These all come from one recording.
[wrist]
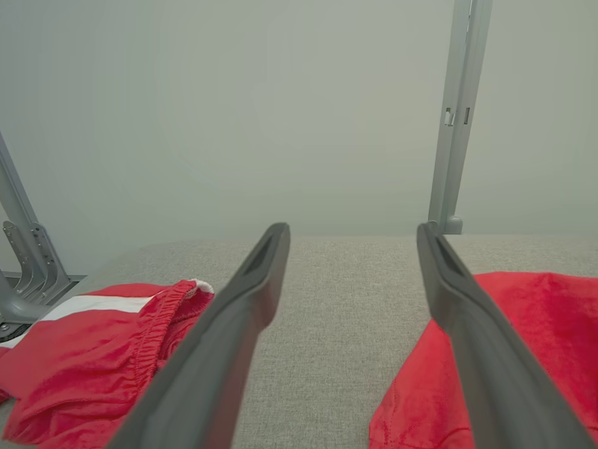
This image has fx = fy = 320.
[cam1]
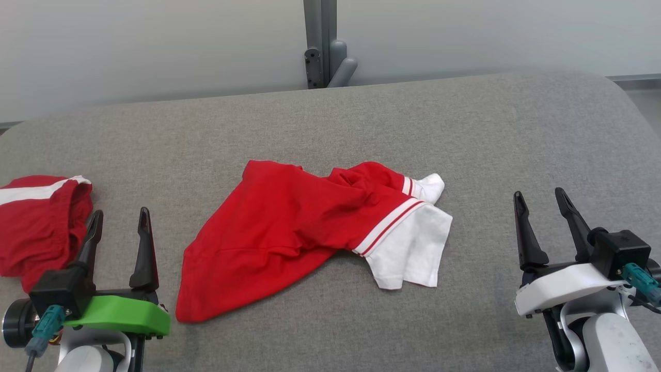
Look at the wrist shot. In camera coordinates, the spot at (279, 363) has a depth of 0.27 m.
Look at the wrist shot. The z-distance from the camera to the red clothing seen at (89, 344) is 0.28 m.
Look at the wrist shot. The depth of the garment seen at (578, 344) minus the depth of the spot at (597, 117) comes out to -0.39 m.
